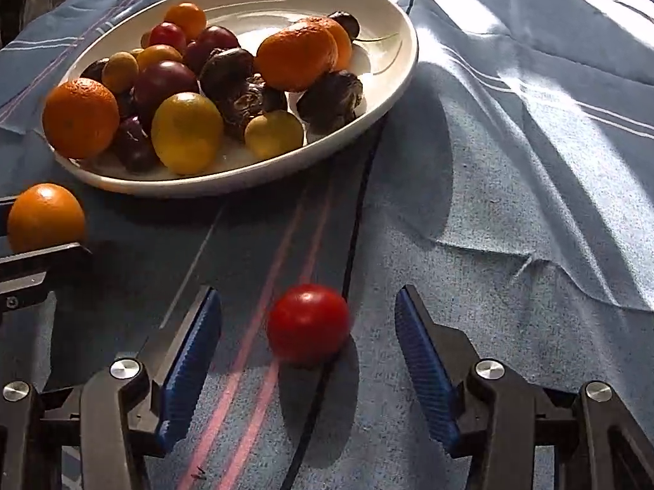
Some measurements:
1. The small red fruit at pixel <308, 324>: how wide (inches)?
1.2 in
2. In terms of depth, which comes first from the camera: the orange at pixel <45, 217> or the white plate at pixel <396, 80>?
the orange
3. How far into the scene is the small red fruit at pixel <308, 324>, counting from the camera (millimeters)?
130 mm
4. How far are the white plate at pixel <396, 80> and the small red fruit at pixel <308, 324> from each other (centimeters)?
13.6 cm
